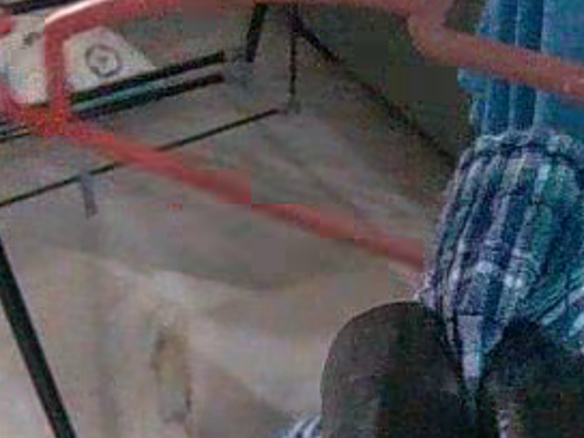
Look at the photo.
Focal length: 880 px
**Judge whether the spot at pixel (226,338) lies more than 200 cm away from the camera.**
no

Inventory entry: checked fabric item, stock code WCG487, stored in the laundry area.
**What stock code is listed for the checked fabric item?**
The stock code listed is WCG487.

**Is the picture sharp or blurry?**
Blurry and grainy

**Is the spot at pixel (576,351) less than 3.8 cm away from where the picture was taken?**
no

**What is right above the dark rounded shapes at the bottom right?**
A plaid cloth

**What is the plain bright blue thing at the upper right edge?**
Blue fabric

